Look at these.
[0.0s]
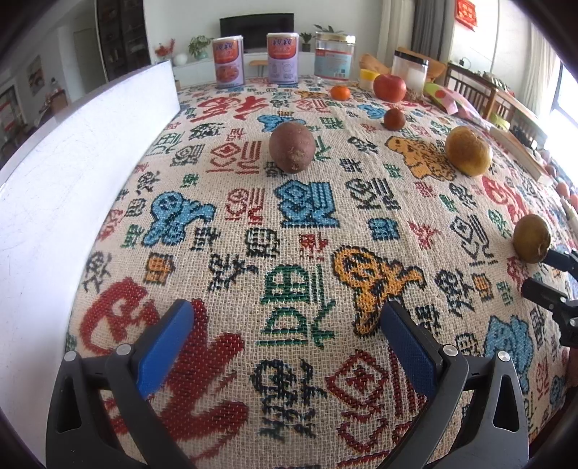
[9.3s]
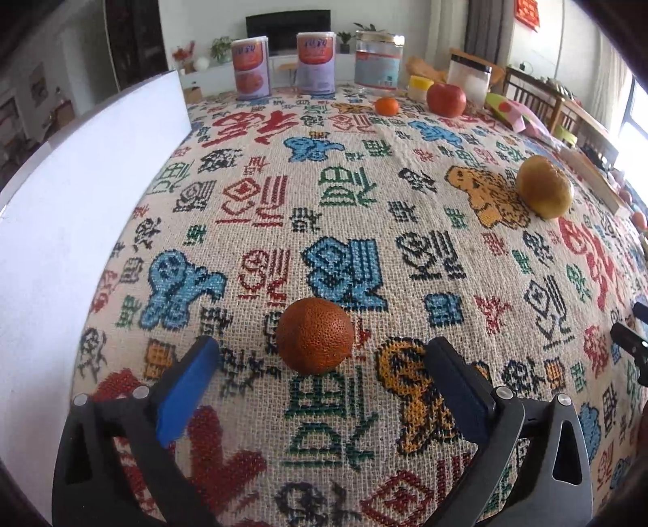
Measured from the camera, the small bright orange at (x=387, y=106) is 28 centimeters away.
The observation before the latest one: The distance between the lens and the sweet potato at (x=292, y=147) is 16 centimeters.
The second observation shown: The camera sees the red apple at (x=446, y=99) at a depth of 29 centimeters.
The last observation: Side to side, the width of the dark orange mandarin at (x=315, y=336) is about 3 centimeters.
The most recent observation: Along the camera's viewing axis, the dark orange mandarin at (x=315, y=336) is 9 centimeters out.
